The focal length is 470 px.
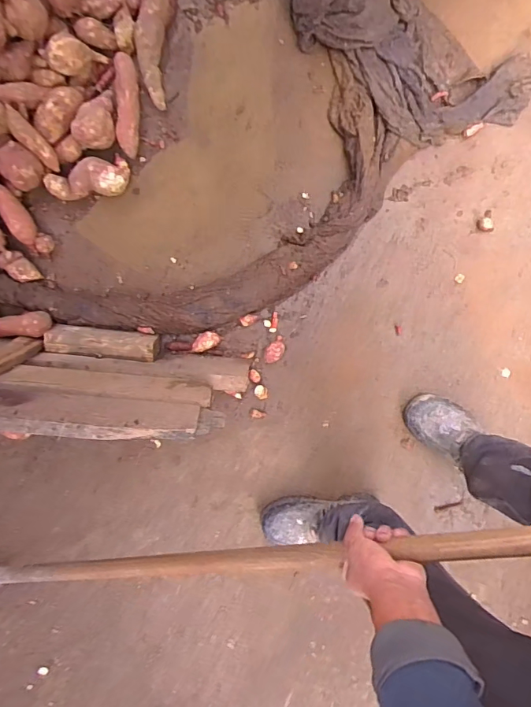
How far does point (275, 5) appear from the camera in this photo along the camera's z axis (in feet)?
3.916

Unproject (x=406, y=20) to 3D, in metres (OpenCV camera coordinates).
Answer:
(0.349, -0.823, 1.154)

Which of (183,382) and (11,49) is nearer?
(183,382)

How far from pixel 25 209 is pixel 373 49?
37.07 inches

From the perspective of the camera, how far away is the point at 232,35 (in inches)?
47.11

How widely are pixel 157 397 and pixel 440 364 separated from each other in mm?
692

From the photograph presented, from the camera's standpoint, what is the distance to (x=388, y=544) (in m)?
0.599

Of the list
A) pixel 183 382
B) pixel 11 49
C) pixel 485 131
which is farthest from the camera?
pixel 485 131

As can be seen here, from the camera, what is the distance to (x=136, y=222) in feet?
3.759

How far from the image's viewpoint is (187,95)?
1.185 metres

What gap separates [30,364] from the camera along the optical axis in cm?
102.5

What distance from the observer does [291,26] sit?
1.190 meters

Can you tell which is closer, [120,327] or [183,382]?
[183,382]

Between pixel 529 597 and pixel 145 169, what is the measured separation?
56.72 inches

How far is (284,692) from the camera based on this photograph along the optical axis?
3.795ft

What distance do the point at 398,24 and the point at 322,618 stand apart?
4.821 feet

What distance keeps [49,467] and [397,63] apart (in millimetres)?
1305

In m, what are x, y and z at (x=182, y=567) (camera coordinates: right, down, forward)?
(-0.132, 0.340, 0.744)

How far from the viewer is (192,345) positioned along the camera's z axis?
1.119m

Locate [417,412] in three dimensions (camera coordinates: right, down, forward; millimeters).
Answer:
(359, 140, 1101)

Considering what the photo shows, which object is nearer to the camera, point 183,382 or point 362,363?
point 183,382

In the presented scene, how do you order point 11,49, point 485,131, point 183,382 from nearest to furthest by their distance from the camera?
point 183,382
point 11,49
point 485,131

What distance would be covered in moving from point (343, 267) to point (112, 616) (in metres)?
1.017
